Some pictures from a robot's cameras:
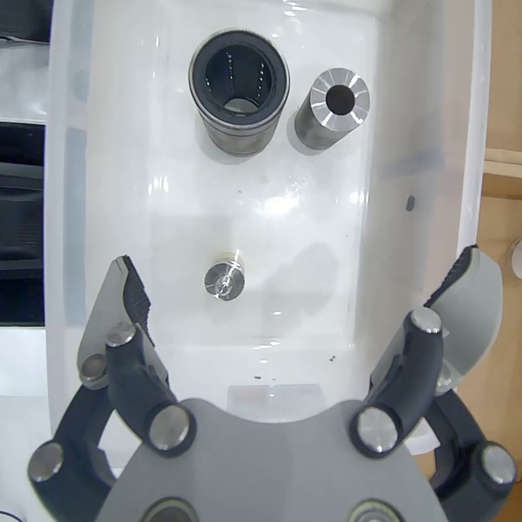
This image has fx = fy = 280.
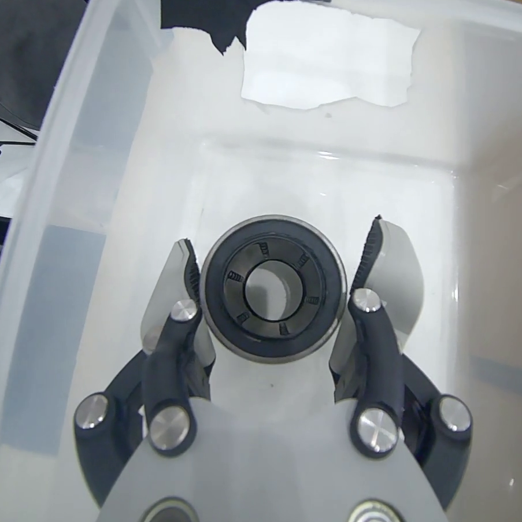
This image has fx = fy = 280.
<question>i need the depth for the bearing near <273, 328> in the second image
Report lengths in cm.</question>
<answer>9.8 cm</answer>
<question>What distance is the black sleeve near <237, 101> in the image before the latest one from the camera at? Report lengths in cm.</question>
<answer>19.6 cm</answer>
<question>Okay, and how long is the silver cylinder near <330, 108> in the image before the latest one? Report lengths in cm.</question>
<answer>5.7 cm</answer>
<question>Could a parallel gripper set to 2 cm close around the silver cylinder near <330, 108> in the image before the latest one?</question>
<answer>Nope</answer>
